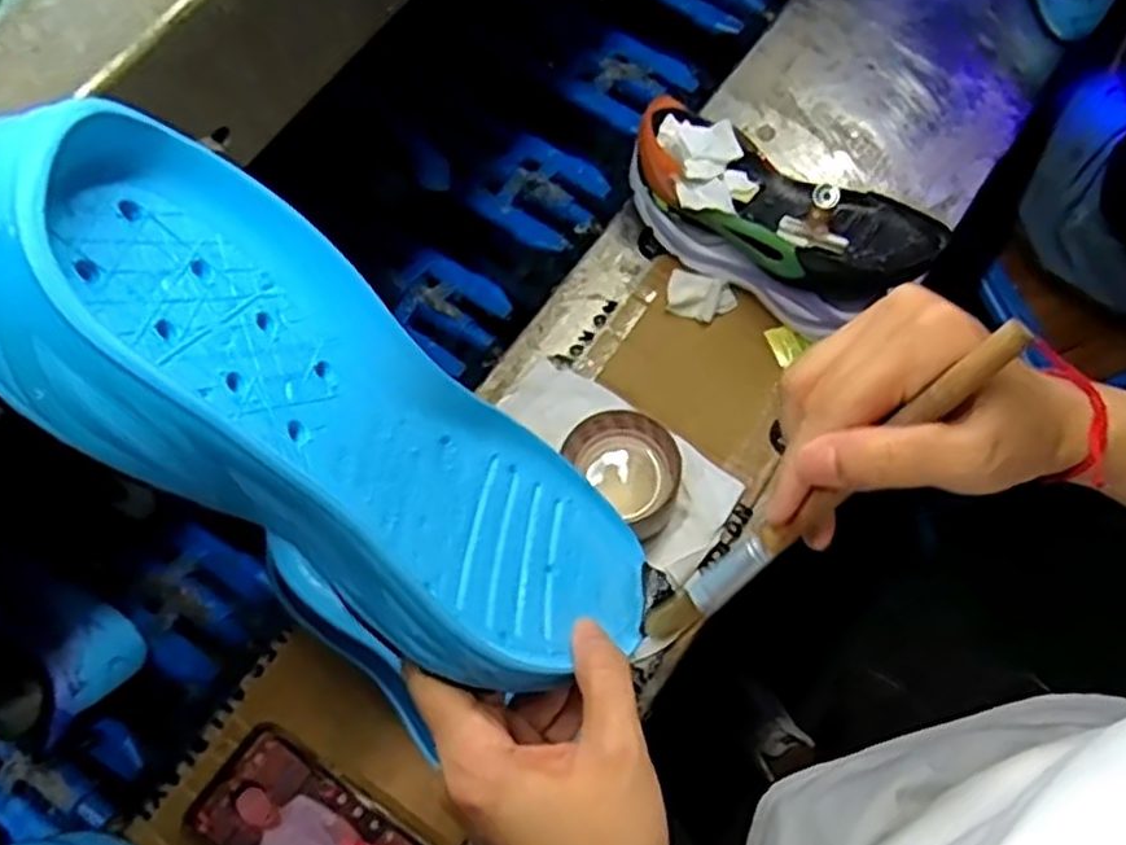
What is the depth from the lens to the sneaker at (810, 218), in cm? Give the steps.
Edges: (636, 137), (925, 272)
Real size across the line of sight ~ 24.6 cm
Size in pixels = sqrt((925 - 636)**2 + (272 - 137)**2) = 319 px
Focal length ~ 860 px
Depth = focal length * real size / size in pixels = 860 * 24.6 / 319 = 66.3 cm
